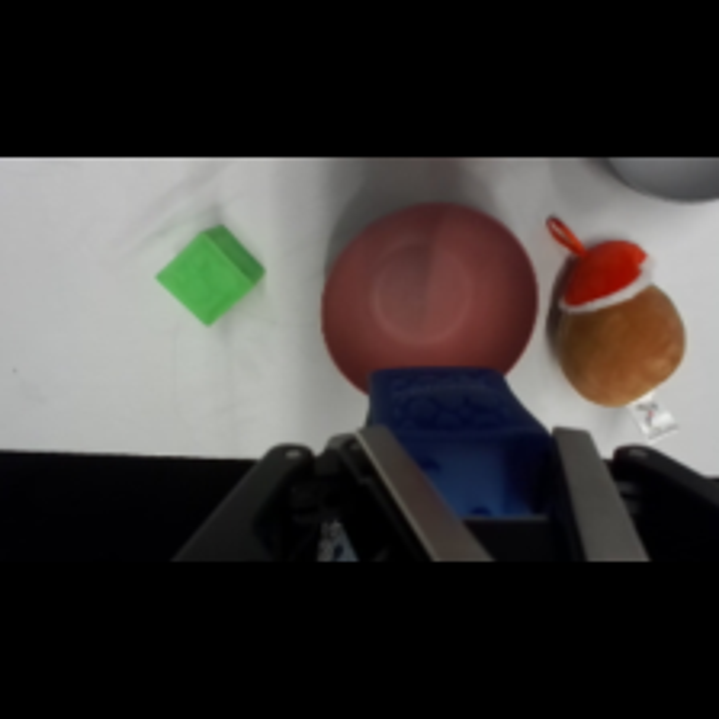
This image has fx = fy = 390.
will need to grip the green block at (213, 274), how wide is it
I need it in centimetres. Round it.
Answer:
About 6 cm
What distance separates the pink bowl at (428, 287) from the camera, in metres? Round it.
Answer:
About 0.36 m
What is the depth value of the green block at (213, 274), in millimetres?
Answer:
About 312 mm
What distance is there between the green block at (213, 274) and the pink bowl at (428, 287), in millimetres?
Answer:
About 188 mm
